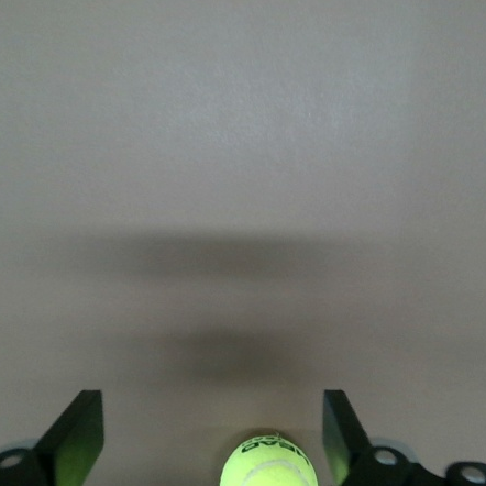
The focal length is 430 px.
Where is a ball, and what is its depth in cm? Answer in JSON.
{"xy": [268, 467], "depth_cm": 27.2}
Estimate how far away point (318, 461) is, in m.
0.31
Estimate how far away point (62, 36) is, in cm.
25.9
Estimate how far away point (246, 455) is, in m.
0.29
